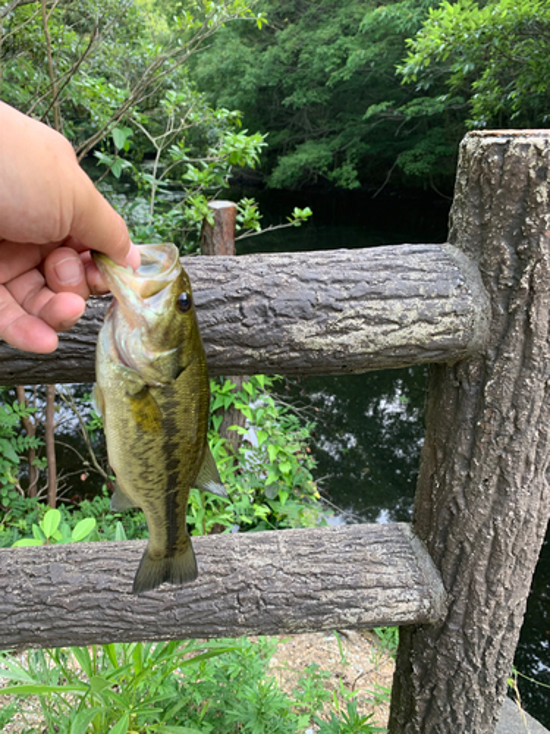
Exceeds 0.24 m in width: the vertical wooden post at (225, 245)? Write 1 for yes and 0 for no. 0
Quick one: depth of the vertical wooden post at (225, 245)? Answer in metres. Around 2.17 m
